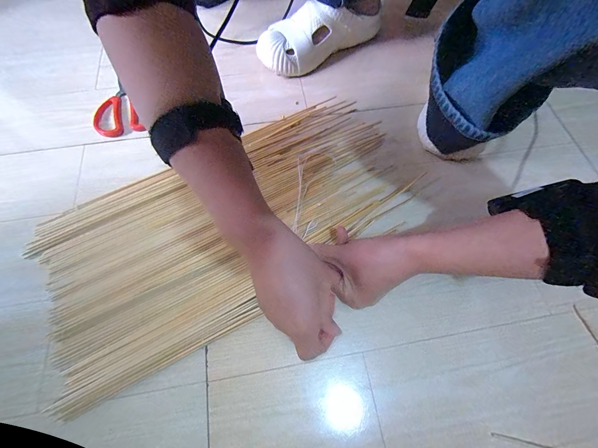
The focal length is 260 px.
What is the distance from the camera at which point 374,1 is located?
45.1 centimetres

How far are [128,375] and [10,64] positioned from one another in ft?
1.96

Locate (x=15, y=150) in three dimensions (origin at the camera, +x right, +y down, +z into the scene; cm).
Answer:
(-43.9, -11.5, 40.4)

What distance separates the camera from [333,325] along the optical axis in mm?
262

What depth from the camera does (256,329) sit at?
1.003 ft

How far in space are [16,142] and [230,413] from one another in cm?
51.4

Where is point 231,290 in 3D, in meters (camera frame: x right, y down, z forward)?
(-0.082, 0.080, 0.316)

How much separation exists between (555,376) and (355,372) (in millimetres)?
221

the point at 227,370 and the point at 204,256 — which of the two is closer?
the point at 227,370

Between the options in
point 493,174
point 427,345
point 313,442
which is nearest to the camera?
point 313,442

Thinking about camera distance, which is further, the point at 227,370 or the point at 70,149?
the point at 70,149

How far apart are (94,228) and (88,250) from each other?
0.100 ft

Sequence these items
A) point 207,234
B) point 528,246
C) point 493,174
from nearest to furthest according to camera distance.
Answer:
point 528,246 → point 207,234 → point 493,174

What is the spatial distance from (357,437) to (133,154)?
0.47 metres

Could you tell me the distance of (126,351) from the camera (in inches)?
11.44

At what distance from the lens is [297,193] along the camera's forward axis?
0.37 meters

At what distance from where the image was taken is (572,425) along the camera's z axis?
0.27 metres

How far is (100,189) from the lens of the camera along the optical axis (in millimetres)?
375

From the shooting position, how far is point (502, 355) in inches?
11.74

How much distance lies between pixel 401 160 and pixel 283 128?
0.19 metres

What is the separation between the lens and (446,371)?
29.4cm

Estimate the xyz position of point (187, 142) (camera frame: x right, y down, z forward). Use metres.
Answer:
(-0.085, -0.062, 0.198)

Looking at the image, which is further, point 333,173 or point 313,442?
point 333,173
